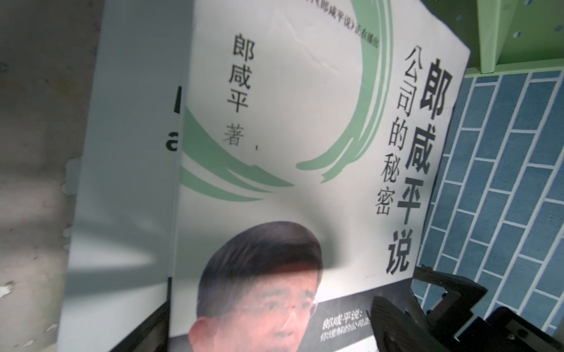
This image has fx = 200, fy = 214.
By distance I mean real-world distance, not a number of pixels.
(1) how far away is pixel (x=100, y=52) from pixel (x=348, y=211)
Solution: ~146 mm
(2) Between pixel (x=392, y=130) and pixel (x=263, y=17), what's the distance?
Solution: ~84 mm
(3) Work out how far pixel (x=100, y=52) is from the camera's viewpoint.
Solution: ~99 mm
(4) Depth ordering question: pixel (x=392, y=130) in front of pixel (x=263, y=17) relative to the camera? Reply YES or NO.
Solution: NO
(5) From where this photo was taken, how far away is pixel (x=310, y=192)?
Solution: ~90 mm
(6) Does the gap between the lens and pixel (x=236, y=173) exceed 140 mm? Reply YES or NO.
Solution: NO
